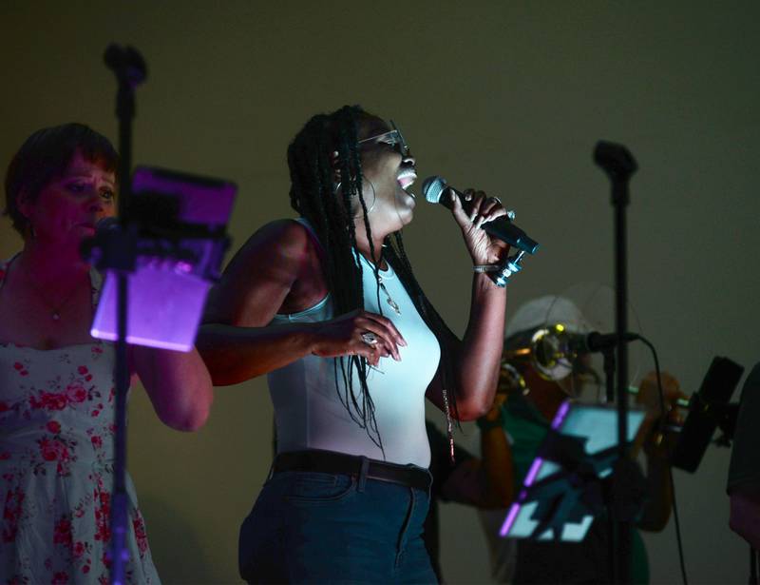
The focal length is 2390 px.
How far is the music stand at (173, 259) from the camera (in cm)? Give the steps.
Opposite edges: (171, 169), (139, 346)
Real size ≈ 26.2 cm
Size in pixels = √((171 - 139)² + (346 - 169)²) = 180 px
Distance from the camera = focal length · real size / size in pixels = 2390 · 26.2 / 180 = 347.9 cm
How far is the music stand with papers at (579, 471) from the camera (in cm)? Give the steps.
Opposite edges: (603, 404), (539, 541)
Real size ≈ 27.1 cm
Size in pixels = √((603 - 539)² + (541 - 404)²) = 151 px
Distance from the camera = focal length · real size / size in pixels = 2390 · 27.1 / 151 = 428.9 cm
